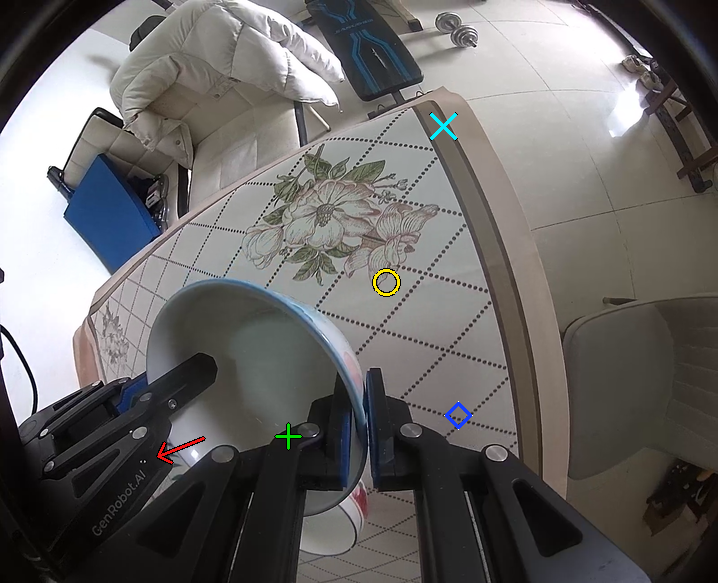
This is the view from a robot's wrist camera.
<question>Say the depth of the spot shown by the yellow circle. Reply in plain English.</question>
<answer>It's 23.3 centimetres away.</answer>
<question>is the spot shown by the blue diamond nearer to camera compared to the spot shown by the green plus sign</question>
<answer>No</answer>
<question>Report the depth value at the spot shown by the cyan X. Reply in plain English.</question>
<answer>Maybe 20.7 centimetres.</answer>
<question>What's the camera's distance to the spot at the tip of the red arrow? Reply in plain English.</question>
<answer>It's roughly 7.7 centimetres from the lens.</answer>
